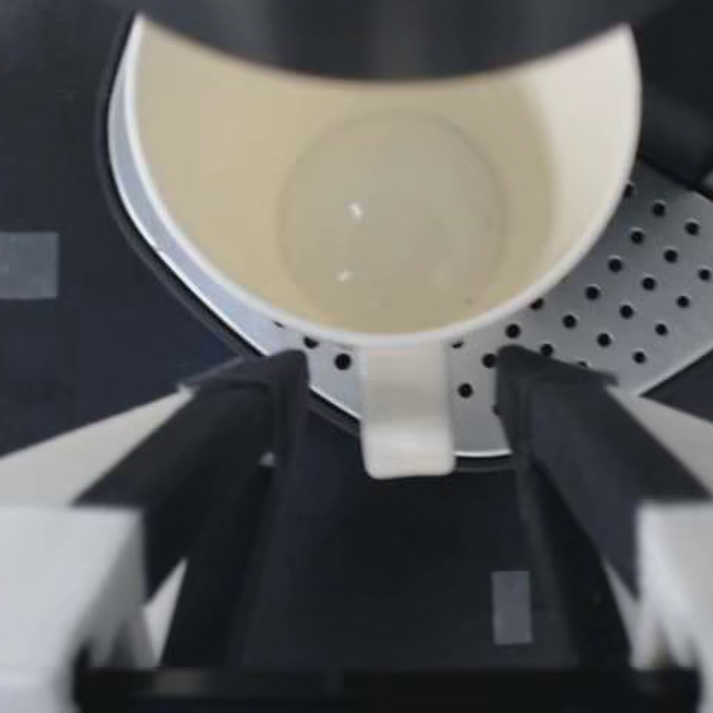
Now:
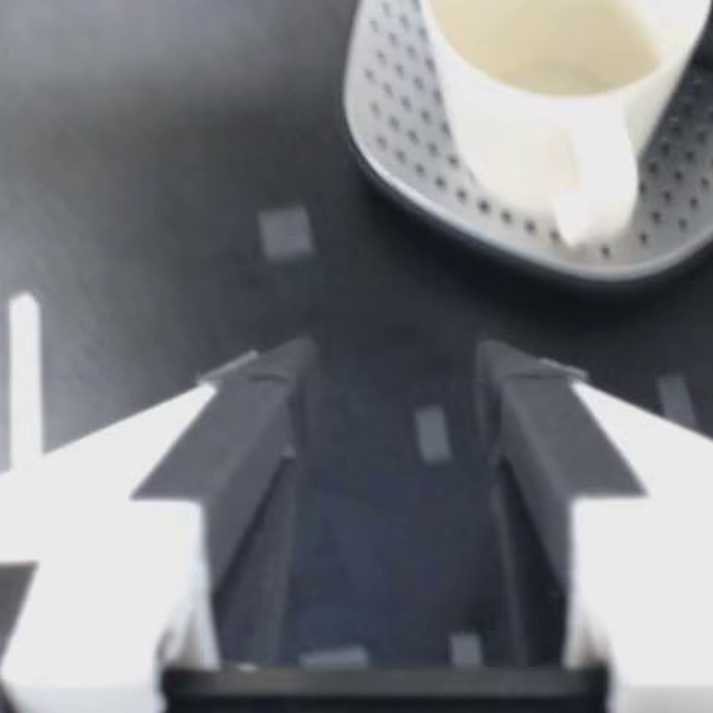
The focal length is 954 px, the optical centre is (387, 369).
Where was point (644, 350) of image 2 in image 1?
[485, 529]
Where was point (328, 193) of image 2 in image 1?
[93, 217]
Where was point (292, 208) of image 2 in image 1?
[39, 232]
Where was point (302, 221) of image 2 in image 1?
[50, 251]
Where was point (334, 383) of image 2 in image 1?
hidden
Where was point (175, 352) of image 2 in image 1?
out of view
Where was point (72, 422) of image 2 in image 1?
out of view
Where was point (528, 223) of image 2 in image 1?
[341, 356]
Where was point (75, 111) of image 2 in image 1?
out of view
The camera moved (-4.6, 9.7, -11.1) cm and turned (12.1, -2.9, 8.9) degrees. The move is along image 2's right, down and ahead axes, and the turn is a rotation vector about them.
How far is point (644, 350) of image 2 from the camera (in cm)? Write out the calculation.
In image 1: (485, 529)
Lens distortion: small
With the camera's turn undone = (485, 529) rotated by (-12.1, 2.9, -8.9) degrees = (583, 726)
Shift in y = 726 - 350 = 376 px
Pixels from centre = 726 - 369 = 357 px
Depth = (focal length * move down - pixels from centre * move ahead) / shift = (954 * 9.7 - 357 * (-11.1)) / 376 = (9253.8 - (-3962.7)) / 376 = 13216.5 / 376 = 35.2 cm
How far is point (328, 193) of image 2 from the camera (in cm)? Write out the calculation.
In image 1: (93, 217)
Lens distortion: small
With the camera's turn undone = (93, 217) rotated by (-12.1, 2.9, -8.9) degrees = (143, 462)
Shift in y = 462 - 193 = 269 px
Pixels from centre = 462 - 369 = 93 px
Depth = (focal length * move down - pixels from centre * move ahead) / shift = (954 * 9.7 - 93 * (-11.1)) / 269 = (9253.8 - (-1032.3)) / 269 = 10286.1 / 269 = 38.2 cm
